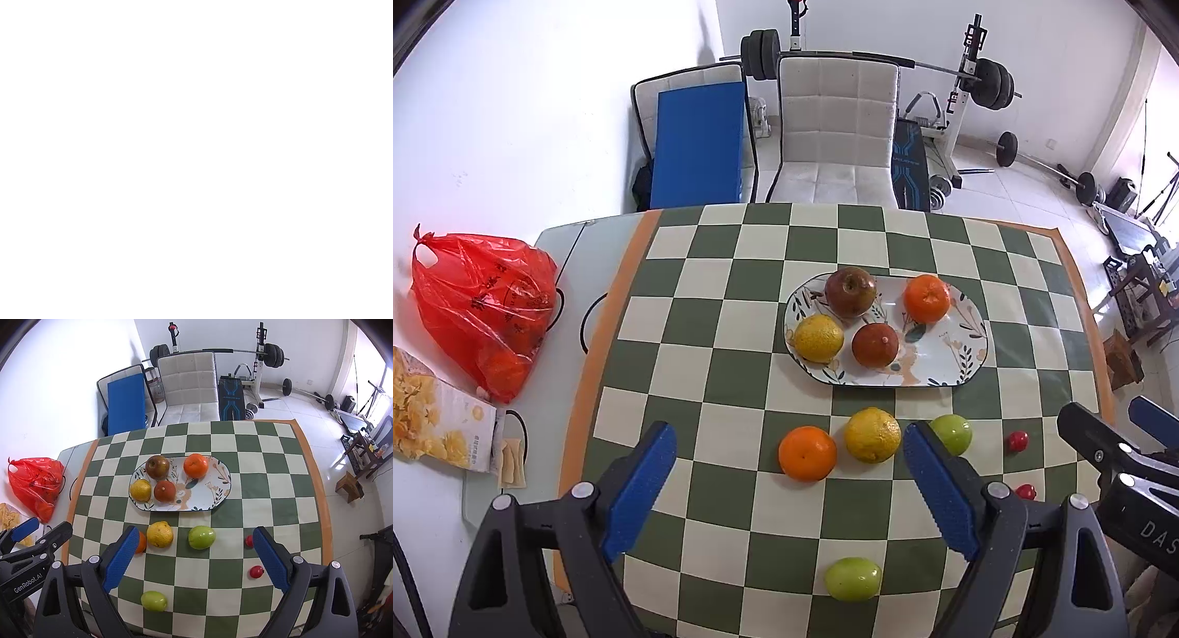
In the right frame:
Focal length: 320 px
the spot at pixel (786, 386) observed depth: 37.6 centimeters.
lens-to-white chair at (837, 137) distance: 95.9 centimeters.
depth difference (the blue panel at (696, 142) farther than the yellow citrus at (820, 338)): 50.7 centimeters.
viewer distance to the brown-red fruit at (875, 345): 33.3 centimeters.
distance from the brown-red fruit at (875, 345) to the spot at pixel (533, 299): 51.0 centimeters.
